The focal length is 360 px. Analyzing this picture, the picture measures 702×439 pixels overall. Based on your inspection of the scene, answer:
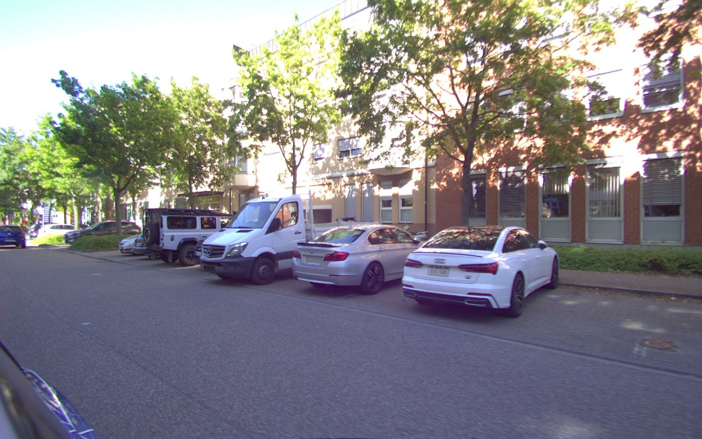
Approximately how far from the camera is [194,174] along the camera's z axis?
85.7 feet

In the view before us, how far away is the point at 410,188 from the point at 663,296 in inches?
547

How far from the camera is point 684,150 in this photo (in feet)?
42.6

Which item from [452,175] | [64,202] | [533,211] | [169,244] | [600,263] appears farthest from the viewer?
[64,202]

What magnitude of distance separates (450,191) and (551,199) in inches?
182

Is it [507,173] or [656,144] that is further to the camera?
[507,173]

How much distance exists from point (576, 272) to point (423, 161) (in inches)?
437

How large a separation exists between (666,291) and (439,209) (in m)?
12.0

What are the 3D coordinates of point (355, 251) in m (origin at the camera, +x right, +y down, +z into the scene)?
(0.20, 0.68, 7.55)

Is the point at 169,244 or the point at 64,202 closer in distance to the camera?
the point at 169,244

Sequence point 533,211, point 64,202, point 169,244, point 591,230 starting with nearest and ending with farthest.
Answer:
point 169,244, point 591,230, point 533,211, point 64,202

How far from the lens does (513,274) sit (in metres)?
5.70

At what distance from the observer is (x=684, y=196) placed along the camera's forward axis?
12969 mm

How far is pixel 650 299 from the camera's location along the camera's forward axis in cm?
717

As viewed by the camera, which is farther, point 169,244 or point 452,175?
point 452,175

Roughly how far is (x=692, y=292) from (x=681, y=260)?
2783 millimetres

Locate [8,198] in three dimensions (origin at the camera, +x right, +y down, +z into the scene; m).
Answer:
(-49.59, -2.90, 53.70)

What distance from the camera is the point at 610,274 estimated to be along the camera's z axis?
947cm

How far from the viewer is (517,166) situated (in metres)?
16.6

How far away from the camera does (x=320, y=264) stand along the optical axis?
7.64 meters

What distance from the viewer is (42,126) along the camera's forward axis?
2827 centimetres

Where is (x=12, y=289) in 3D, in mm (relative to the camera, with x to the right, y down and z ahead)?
(-7765, 1622, 8496)

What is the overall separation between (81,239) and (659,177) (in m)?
28.8
